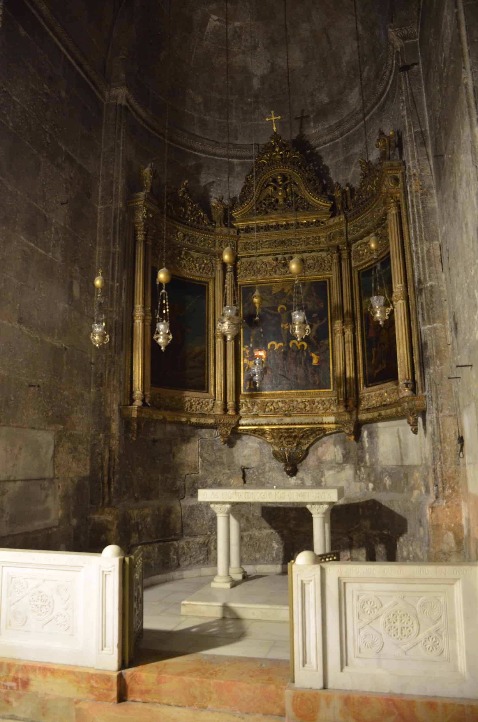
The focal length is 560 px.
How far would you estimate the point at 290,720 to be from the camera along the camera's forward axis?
12.5 ft

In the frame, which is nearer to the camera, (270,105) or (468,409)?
(468,409)

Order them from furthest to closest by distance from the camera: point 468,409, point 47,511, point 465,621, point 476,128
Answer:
point 47,511 → point 468,409 → point 476,128 → point 465,621

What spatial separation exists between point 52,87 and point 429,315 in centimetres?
542

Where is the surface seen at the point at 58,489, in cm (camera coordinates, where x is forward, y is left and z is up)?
(665, 214, -151)

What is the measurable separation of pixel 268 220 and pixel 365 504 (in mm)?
4640

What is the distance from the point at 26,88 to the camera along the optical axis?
21.6 feet

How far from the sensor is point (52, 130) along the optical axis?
7043mm

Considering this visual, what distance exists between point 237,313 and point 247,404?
1.44 metres

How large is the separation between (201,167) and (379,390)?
5.04 meters

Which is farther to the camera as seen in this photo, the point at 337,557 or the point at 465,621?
the point at 337,557

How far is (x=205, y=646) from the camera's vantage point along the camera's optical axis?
16.2 ft

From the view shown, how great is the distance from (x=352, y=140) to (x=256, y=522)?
6354mm

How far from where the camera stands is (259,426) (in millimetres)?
8625

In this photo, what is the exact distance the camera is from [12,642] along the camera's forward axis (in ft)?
14.6

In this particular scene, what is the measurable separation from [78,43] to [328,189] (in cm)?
427

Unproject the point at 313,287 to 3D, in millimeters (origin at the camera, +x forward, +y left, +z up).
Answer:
(8914, -1172, 1163)

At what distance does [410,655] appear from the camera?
3797 mm

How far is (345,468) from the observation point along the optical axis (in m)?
8.39

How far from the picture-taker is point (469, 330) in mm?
5258

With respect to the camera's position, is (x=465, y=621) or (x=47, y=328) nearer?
(x=465, y=621)

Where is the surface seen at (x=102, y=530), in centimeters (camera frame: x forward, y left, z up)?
(699, 170, -210)

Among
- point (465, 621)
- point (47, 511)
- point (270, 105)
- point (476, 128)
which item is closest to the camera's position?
point (465, 621)
